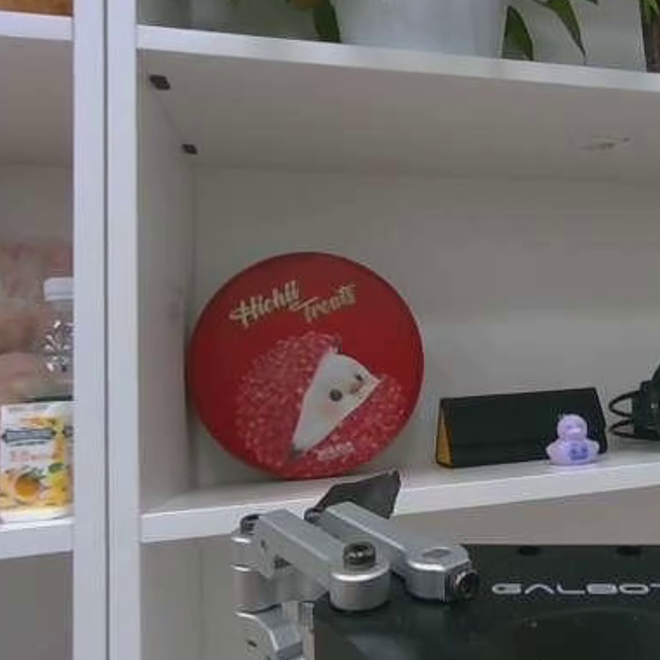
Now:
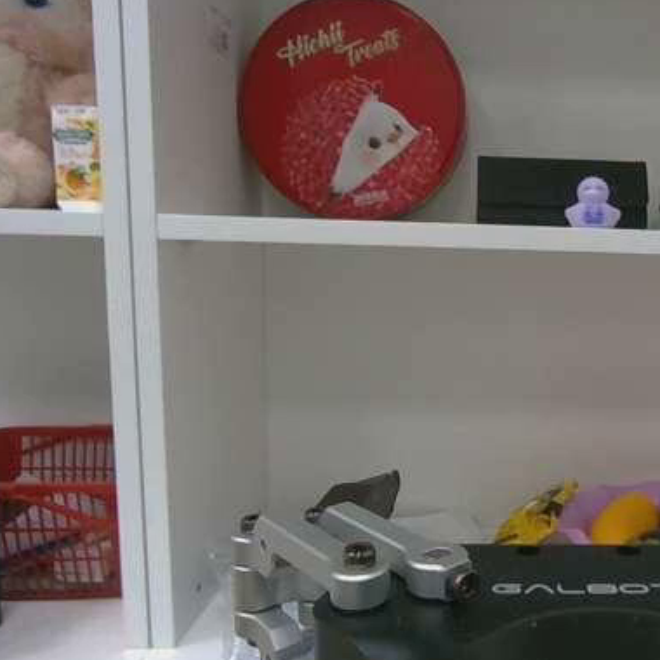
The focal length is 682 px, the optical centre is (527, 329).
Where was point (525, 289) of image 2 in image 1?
[485, 518]
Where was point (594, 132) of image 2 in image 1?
[533, 359]
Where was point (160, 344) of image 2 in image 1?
out of view
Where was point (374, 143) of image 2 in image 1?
[335, 395]
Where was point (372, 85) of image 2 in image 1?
[330, 339]
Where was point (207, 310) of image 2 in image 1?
[168, 606]
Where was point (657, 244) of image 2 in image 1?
[650, 475]
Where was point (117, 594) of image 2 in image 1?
out of view
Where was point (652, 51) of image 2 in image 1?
[575, 283]
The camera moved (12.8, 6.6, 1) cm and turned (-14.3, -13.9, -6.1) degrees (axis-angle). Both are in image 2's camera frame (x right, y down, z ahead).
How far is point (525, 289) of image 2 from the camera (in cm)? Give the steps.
In image 1: (485, 518)
Lens distortion: small
Corrected for the turn = (485, 518) rotated by (14.3, 13.9, 6.1) degrees = (640, 347)
Shift in x = 640 − 525 = 115 px
Pixels from centre = 640 − 527 = 113 px
Depth = (focal length × move right − pixels from centre × move ahead) / shift = (682 × 12.8 − 113 × 1) / 115 = (8729.6 − 113) / 115 = 8616.6 / 115 = 74.9 cm
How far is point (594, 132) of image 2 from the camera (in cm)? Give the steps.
In image 1: (533, 359)
Lens distortion: small
Corrected for the turn = (533, 359) rotated by (14.3, 13.9, 6.1) degrees = (711, 194)
Shift in x = 711 − 594 = 117 px
Pixels from centre = 711 − 527 = 184 px
Depth = (focal length × move right − pixels from centre × move ahead) / shift = (682 × 12.8 − 184 × 1) / 117 = (8729.6 − 184) / 117 = 8545.6 / 117 = 73.0 cm
